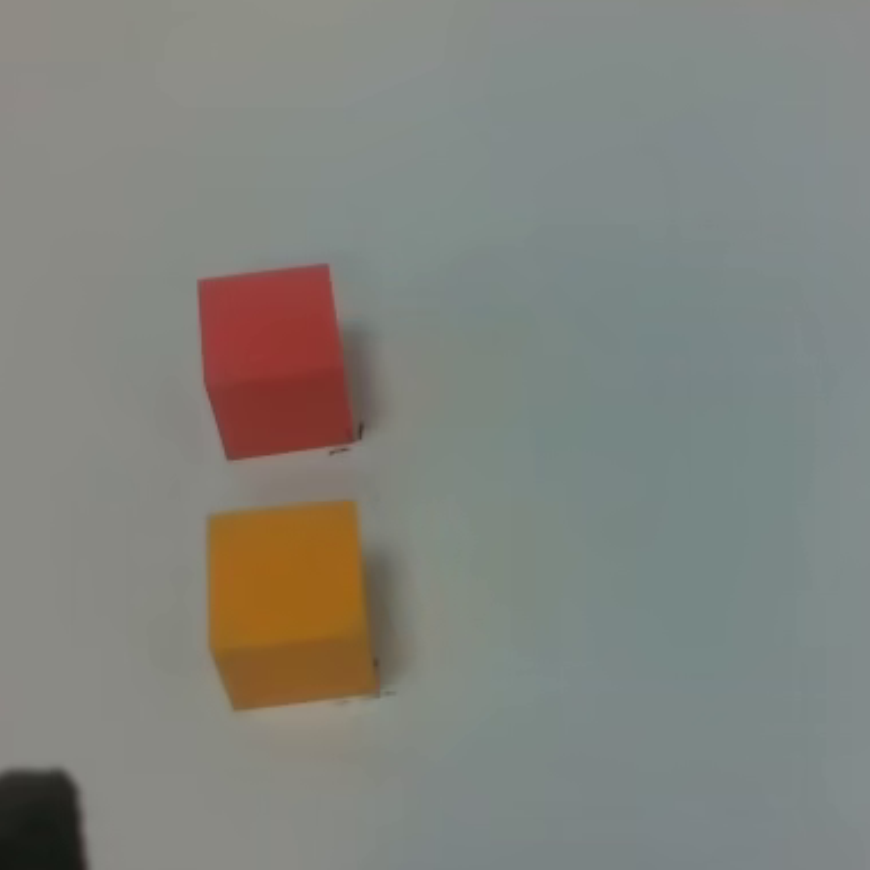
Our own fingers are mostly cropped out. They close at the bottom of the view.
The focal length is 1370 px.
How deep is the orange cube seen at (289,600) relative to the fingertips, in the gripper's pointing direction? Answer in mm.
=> 216
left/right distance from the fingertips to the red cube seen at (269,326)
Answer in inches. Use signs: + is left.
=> 2.6
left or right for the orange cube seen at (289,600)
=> left
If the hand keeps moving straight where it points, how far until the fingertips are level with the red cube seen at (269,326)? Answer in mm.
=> 290
